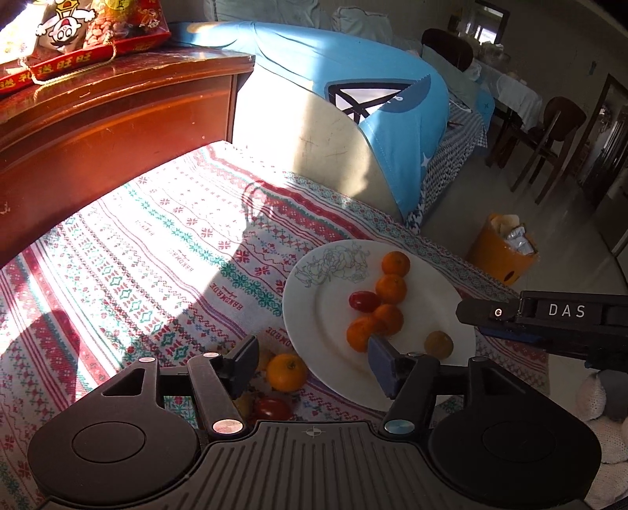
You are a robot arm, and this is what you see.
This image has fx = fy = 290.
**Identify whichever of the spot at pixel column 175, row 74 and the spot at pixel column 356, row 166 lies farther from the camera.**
spot at pixel column 356, row 166

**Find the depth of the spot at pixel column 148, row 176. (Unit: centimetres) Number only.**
33.9

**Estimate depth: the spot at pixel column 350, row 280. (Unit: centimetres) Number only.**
30.8

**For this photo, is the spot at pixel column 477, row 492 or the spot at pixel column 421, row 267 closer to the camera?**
spot at pixel column 477, row 492

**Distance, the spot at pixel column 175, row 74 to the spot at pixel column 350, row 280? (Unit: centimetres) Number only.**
33.1

